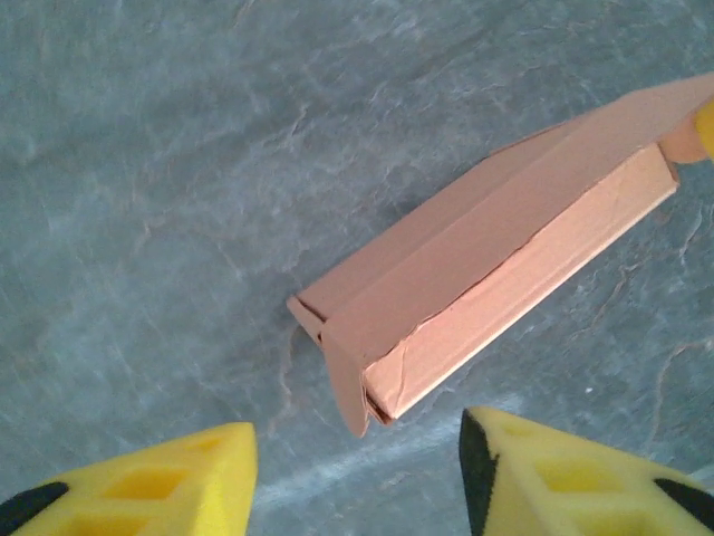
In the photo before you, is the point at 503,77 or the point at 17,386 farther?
the point at 503,77

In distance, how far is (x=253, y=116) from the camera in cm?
24.3

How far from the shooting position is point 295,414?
239mm

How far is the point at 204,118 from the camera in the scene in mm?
238

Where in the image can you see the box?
(490, 268)

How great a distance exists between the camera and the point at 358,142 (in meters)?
0.253

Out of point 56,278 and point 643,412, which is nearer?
point 56,278

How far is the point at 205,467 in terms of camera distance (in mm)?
67

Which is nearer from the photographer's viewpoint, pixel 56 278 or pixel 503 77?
pixel 56 278

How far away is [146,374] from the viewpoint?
0.226m

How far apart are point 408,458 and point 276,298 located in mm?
119

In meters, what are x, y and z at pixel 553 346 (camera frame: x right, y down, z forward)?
(0.125, 0.048, 0.271)

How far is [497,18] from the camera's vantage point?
274mm

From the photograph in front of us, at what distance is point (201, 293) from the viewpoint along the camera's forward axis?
0.765ft

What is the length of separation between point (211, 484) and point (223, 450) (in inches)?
0.41

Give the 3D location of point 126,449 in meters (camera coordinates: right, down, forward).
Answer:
(-0.115, 0.092, 0.223)

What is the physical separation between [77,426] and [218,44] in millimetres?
214

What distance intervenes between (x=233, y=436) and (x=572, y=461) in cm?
5.6
